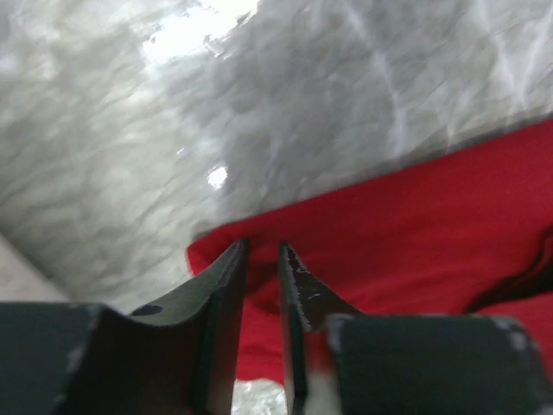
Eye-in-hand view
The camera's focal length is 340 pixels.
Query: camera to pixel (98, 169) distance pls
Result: 13.6 cm
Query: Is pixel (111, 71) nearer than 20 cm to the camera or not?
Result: yes
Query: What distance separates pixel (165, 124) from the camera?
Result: 12.4 cm
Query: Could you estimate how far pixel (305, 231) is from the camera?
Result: 14.7 cm
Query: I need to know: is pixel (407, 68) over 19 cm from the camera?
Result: no
